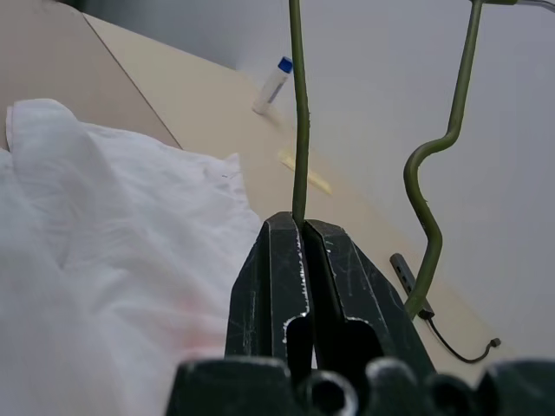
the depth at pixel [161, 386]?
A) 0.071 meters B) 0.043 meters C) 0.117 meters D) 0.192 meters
D
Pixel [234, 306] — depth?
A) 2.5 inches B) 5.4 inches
A
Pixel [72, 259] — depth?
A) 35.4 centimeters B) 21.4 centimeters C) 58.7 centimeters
B
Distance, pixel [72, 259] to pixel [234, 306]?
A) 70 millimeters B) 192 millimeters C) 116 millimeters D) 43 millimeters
B
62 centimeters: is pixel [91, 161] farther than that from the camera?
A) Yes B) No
B
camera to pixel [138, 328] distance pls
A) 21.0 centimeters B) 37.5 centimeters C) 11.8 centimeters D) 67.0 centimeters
A
